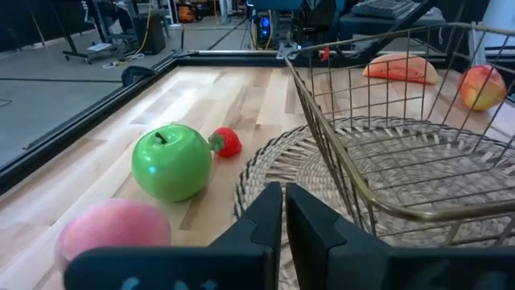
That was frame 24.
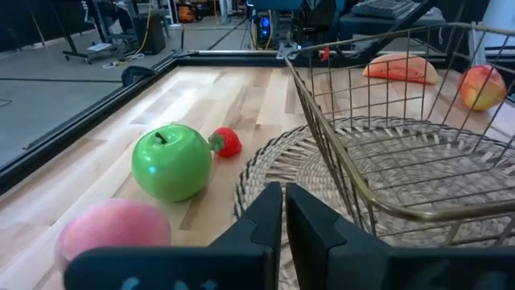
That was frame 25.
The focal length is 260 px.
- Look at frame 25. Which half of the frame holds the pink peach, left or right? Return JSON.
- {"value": "left"}
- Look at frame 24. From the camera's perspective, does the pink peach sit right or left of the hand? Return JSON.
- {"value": "left"}
